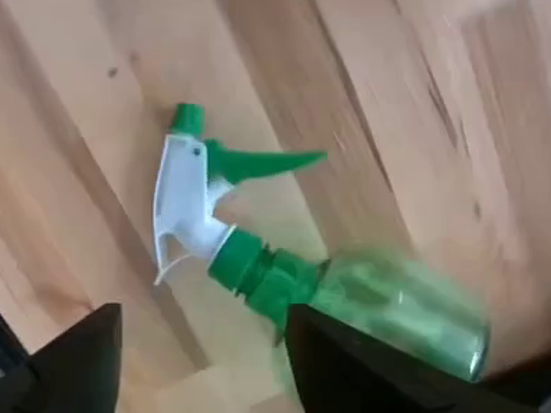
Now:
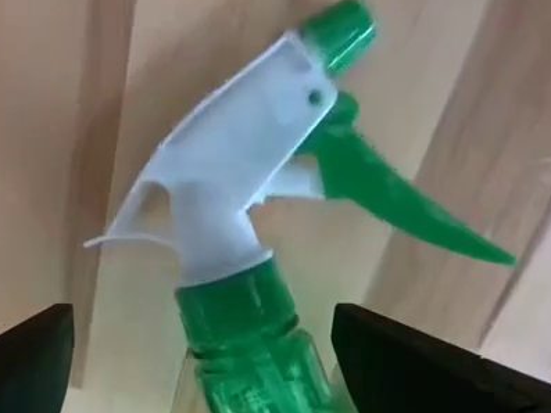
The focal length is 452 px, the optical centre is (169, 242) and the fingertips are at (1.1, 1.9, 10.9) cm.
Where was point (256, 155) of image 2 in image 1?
[193, 191]
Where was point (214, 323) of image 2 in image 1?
[231, 272]
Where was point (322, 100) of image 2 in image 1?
[200, 151]
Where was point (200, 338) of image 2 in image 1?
[232, 285]
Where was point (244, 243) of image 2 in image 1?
[218, 229]
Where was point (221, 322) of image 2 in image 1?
[233, 269]
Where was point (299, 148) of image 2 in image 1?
[208, 175]
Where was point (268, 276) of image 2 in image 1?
[240, 234]
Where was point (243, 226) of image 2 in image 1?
[213, 222]
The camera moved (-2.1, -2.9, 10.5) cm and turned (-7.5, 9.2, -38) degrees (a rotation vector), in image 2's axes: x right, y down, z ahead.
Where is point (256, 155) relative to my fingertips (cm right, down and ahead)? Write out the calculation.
Same point in image 1: (193, 191)
Lens distortion: small
With the camera's turn undone = (193, 191) rotated by (7.5, -9.2, 38) degrees = (171, 137)
Parallax in x = 171 − 256 = -85 px
Pixels from centre = 171 − 169 = 2 px
Depth = (focal length × move right − pixels from centre × move ahead) ÷ parallax = (452 × (-2.1) − 2 × 10.5) ÷ (-85) = (-949.2 − 21) ÷ (-85) = -970.2 ÷ (-85) = 11.4 cm
Right of the camera = (x − centre x) × depth ÷ focal length = (256 − 169) × 11.4 ÷ 452 = 2.2 cm
Down from the camera = (y − centre y) × depth ÷ focal length = (155 − 242) × 11.4 ÷ 452 = -2.2 cm
Offset = (right, down, depth) − fingertips = (2.2, -2.2, 11.4) − (1.1, 1.9, 10.9) = (1.1, -4.1, 0.5) cm
Between the fingers? no
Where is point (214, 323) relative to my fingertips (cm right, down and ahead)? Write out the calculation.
Same point in image 1: (231, 272)
Lens distortion: small
With the camera's turn undone = (231, 272) rotated by (7.5, -9.2, 38) degrees = (151, 225)
Parallax in y = 225 − 323 = -98 px
Pixels from centre = 225 − 242 = -17 px
Depth = (focal length × move down − pixels from centre × move ahead) ÷ parallax = (452 × (-2.9) − (-17) × 10.5) ÷ (-98) = (-1310.8 − (-178.5)) ÷ (-98) = -1132.3 ÷ (-98) = 11.6 cm
Right of the camera = (x − centre x) × depth ÷ focal length = (214 − 169) × 11.6 ÷ 452 = 1.2 cm
Down from the camera = (y − centre y) × depth ÷ focal length = (323 − 242) × 11.6 ÷ 452 = 2.1 cm
Offset = (right, down, depth) − fingertips = (1.2, 2.1, 11.6) − (1.1, 1.9, 10.9) = (0.1, 0.2, 0.7) cm
Between the fingers? yes
